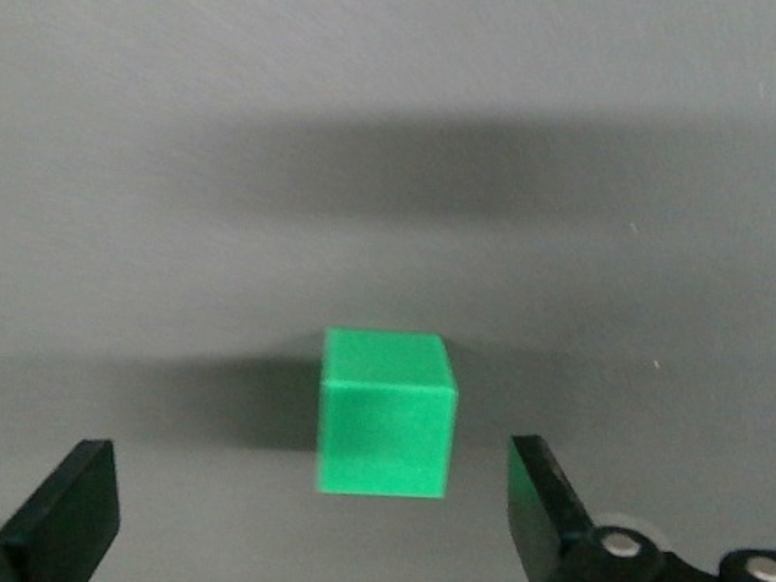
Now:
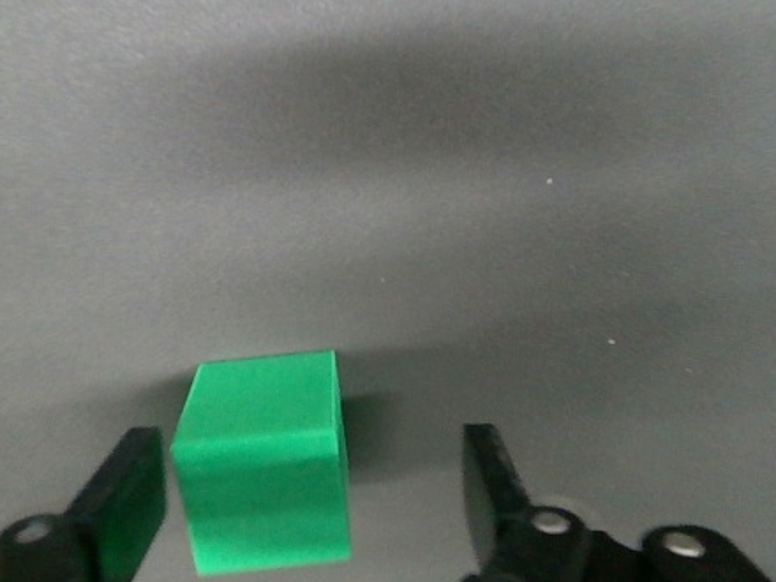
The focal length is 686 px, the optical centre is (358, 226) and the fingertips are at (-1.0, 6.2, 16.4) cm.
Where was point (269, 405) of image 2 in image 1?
[388, 365]
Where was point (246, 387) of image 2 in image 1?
[369, 349]
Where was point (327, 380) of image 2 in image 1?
[436, 354]
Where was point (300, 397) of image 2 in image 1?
[414, 363]
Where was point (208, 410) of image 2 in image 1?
[342, 360]
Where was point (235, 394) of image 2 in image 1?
[361, 352]
